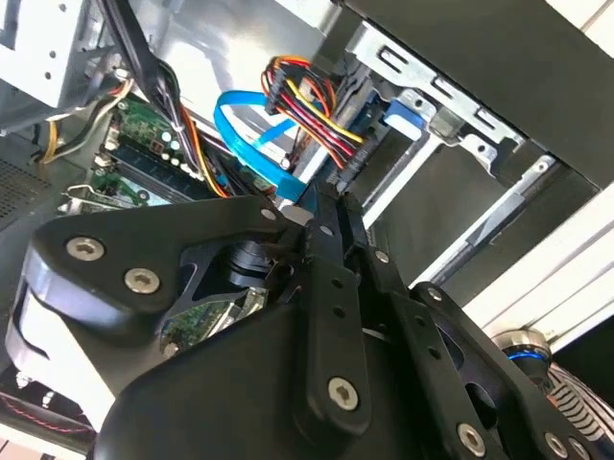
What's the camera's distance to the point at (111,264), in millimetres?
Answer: 73 mm
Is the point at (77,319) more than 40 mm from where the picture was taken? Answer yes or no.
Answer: yes
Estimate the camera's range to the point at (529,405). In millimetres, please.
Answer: 89 mm
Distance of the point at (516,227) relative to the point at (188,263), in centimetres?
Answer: 14.6 cm
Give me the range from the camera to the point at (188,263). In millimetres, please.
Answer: 92 mm
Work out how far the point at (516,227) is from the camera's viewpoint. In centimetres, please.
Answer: 17.0 cm
